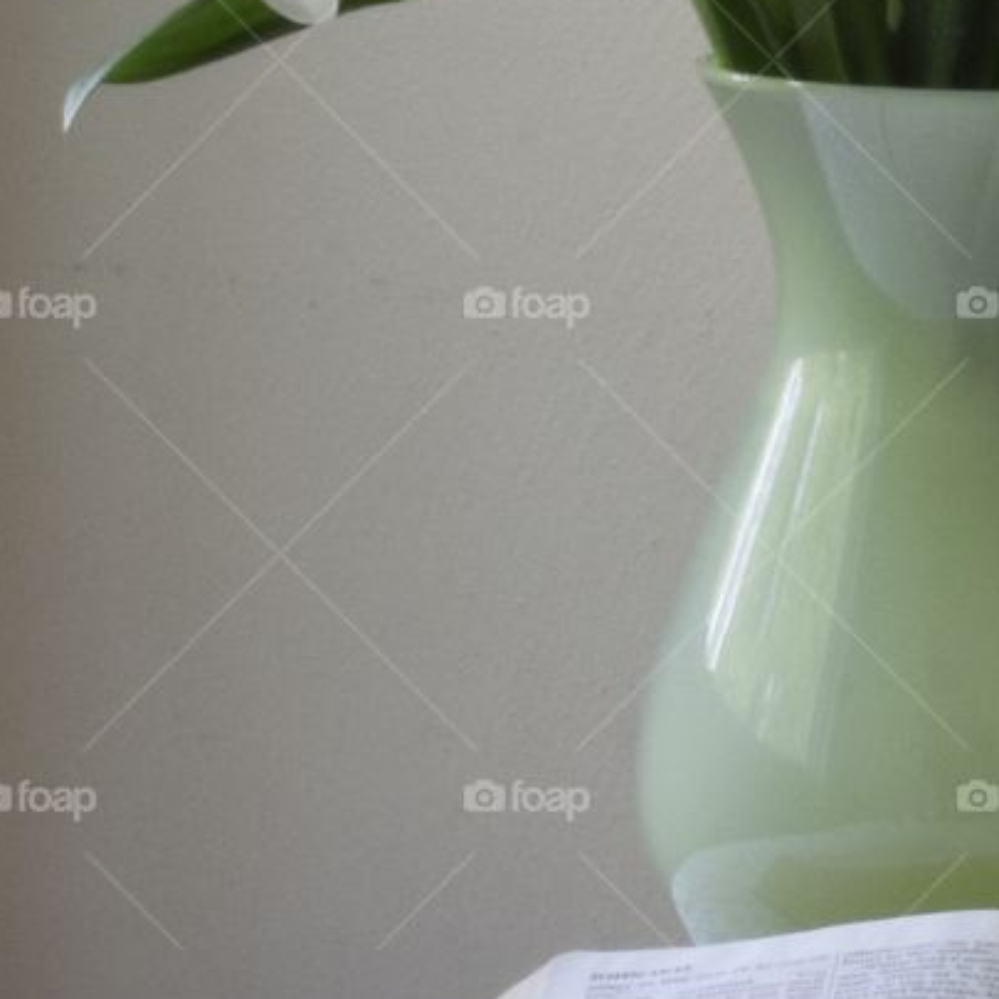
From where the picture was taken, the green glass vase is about one hundred twenty centimetres away.
